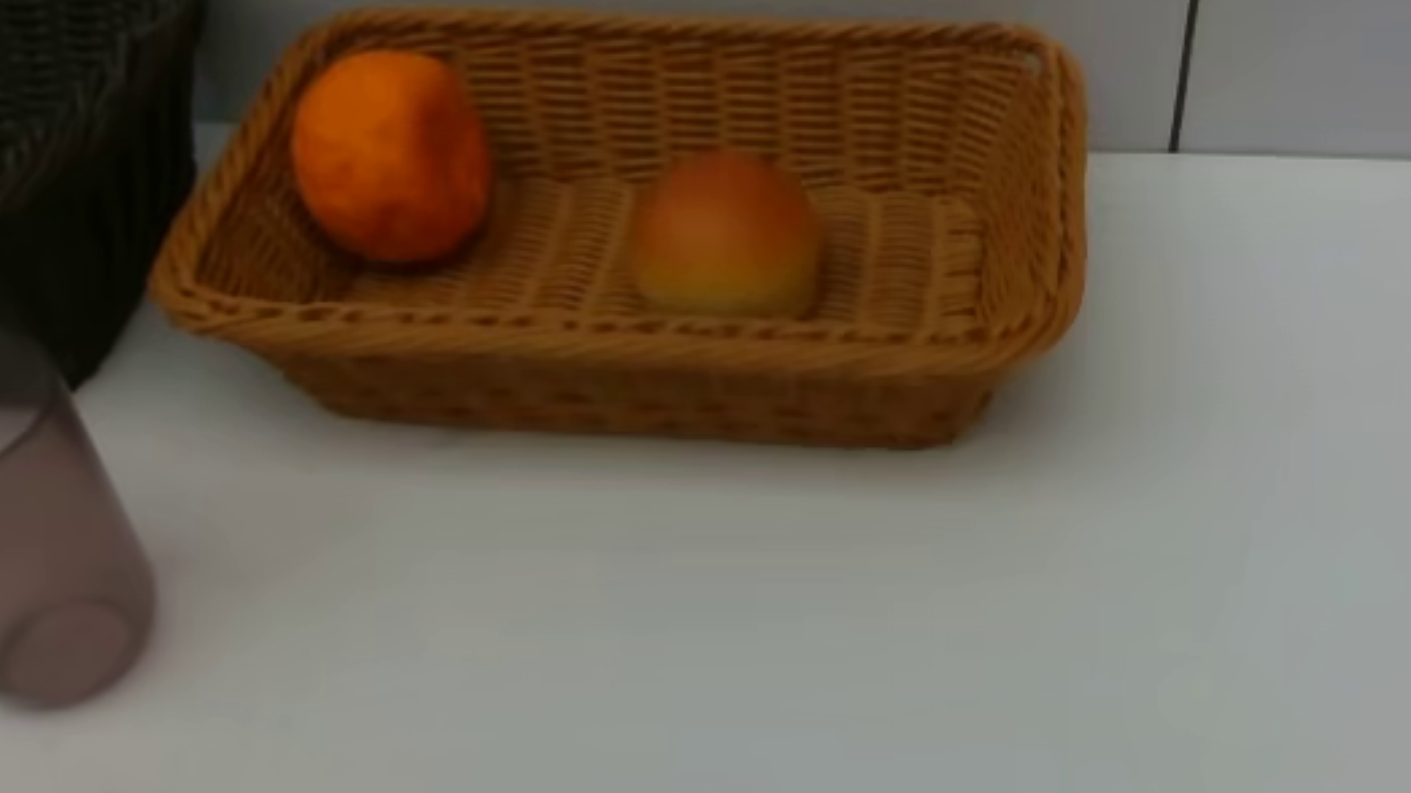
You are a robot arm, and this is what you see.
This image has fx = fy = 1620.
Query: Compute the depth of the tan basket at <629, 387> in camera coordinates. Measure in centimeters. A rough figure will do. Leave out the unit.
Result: 51
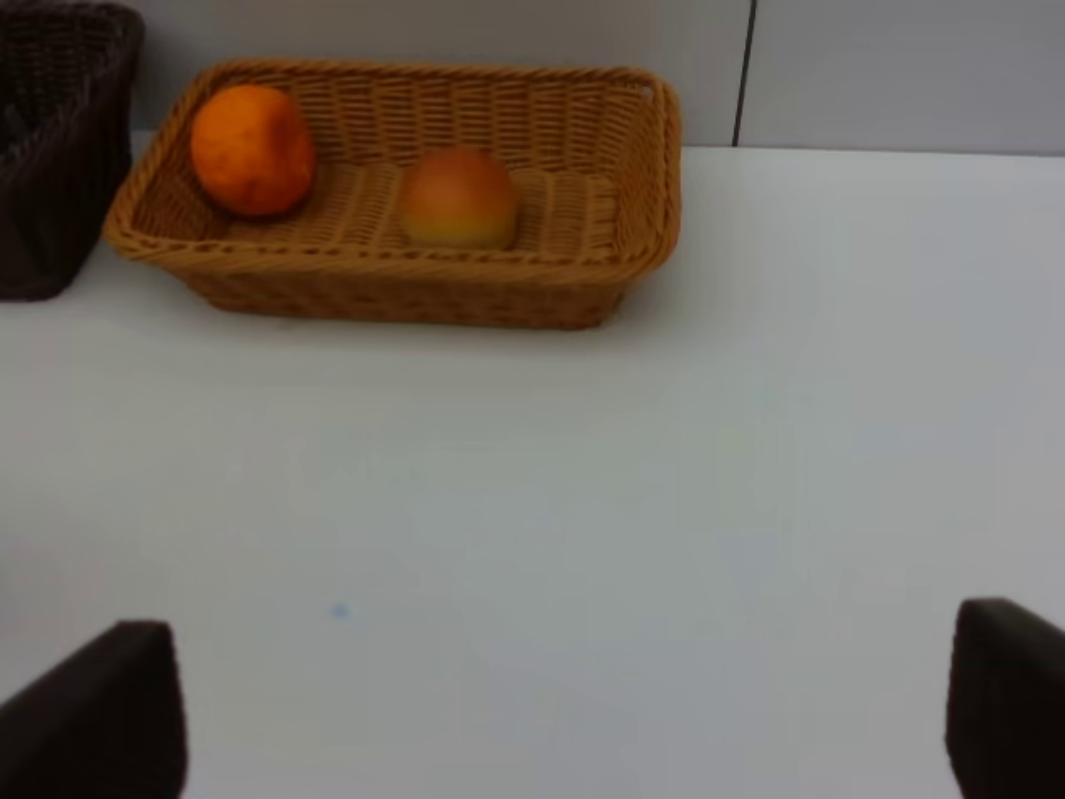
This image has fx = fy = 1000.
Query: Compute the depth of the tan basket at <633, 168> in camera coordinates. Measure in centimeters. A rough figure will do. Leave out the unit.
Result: 59
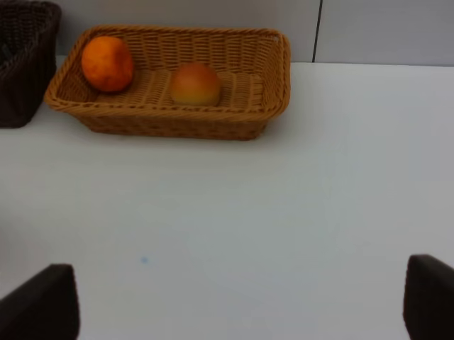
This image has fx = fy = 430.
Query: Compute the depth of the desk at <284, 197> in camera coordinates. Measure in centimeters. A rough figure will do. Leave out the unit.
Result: 48
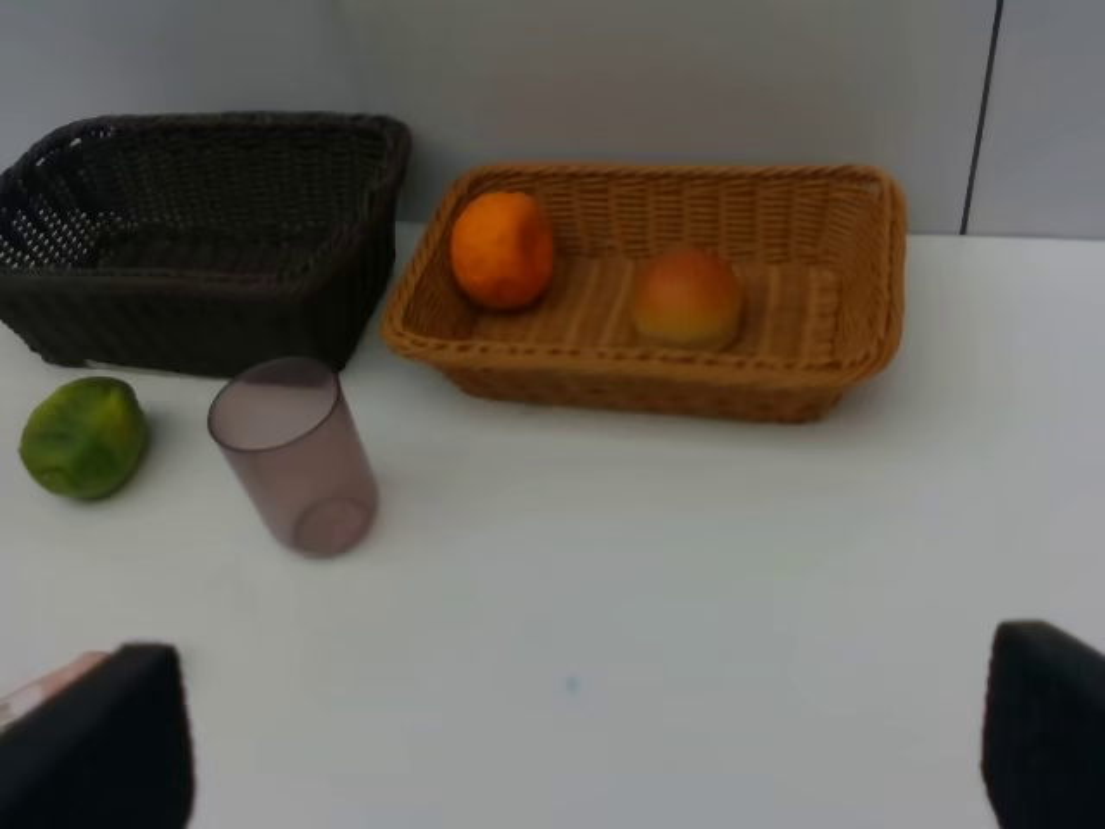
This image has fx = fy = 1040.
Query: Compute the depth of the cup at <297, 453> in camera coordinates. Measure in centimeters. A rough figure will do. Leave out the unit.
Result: 52
